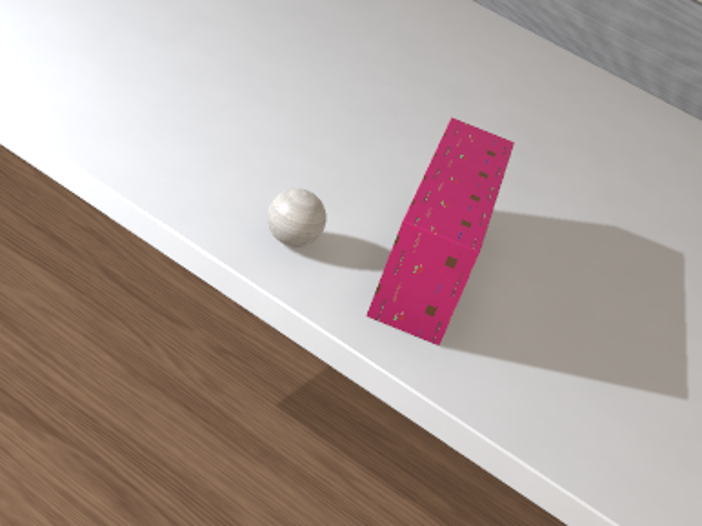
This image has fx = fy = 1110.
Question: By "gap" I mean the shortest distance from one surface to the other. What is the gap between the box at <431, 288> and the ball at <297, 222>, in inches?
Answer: 2.8

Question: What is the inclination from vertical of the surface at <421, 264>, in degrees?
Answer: 0

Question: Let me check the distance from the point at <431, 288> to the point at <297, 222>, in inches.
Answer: 5.8

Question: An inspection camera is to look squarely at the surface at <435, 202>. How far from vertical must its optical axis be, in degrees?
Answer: 0

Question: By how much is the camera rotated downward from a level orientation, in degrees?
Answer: 32

